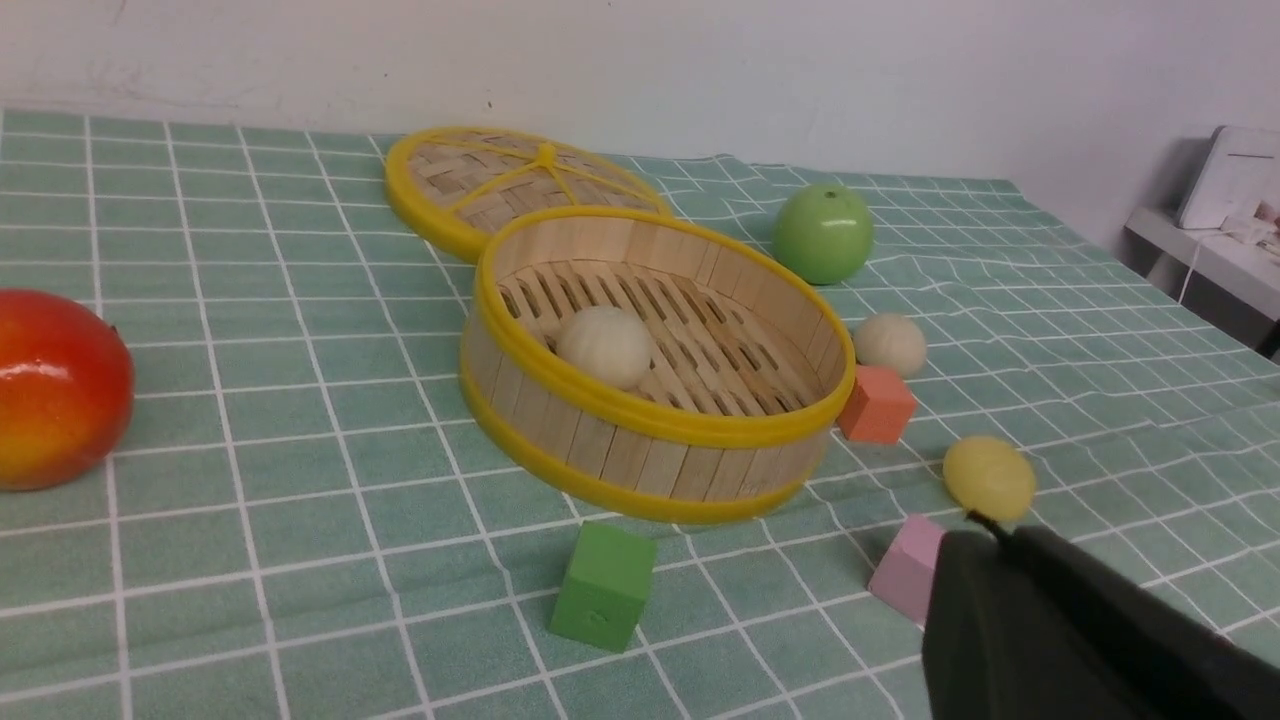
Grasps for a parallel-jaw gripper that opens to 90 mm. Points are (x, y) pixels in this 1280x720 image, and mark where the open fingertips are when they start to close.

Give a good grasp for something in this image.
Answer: [[537, 577], [661, 620]]

